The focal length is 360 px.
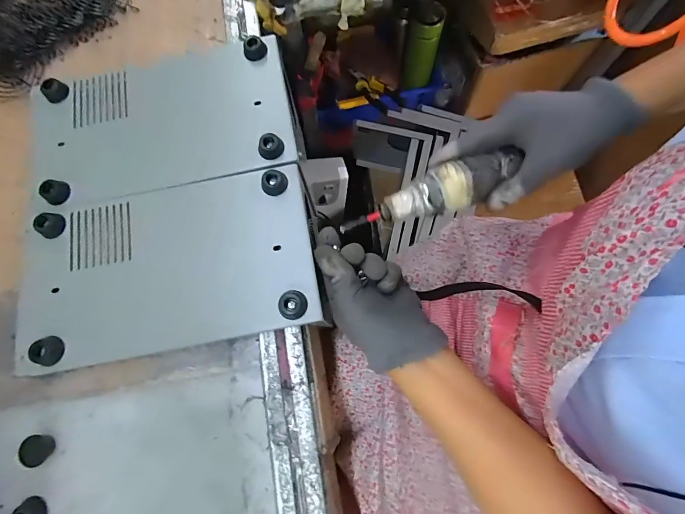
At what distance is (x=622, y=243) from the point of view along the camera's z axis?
191mm

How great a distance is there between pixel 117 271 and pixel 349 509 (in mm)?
363

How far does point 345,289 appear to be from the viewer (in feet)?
1.026

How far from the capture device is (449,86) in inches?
31.53

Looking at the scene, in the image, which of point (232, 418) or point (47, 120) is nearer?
point (232, 418)

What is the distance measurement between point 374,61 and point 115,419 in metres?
0.768

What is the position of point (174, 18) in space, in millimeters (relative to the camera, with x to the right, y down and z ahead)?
(-198, -280, 423)

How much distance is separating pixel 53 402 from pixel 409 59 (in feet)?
2.535

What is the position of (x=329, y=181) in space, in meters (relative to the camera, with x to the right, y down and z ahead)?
(-0.024, -0.136, 0.651)

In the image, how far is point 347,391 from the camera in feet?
1.329

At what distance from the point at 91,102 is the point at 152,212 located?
148 millimetres

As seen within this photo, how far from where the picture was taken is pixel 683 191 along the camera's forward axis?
170 millimetres

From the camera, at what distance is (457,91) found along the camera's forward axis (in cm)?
79.7

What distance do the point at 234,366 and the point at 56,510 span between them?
0.606ft

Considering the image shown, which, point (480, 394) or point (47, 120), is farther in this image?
point (47, 120)

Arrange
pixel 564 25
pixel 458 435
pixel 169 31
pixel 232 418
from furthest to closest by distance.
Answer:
1. pixel 564 25
2. pixel 169 31
3. pixel 232 418
4. pixel 458 435

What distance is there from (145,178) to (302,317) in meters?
0.211

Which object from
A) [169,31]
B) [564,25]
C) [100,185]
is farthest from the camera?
[564,25]

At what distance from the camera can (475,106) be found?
777 millimetres

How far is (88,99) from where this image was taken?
38.2cm

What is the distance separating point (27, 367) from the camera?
1.028 ft

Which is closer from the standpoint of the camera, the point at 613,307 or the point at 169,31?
the point at 613,307

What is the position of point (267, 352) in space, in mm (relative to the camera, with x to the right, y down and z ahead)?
(-68, 87, 325)
